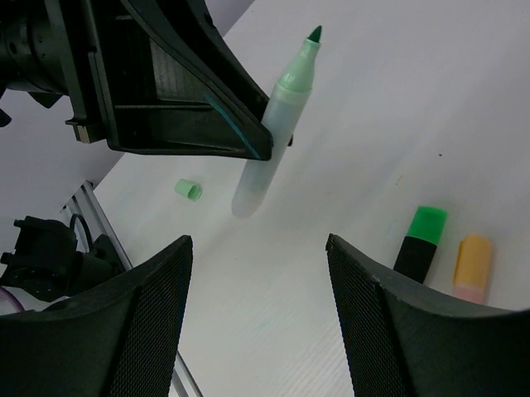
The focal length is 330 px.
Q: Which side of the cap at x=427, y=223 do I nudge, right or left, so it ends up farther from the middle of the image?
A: Left.
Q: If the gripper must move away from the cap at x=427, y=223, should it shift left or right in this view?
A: Left.
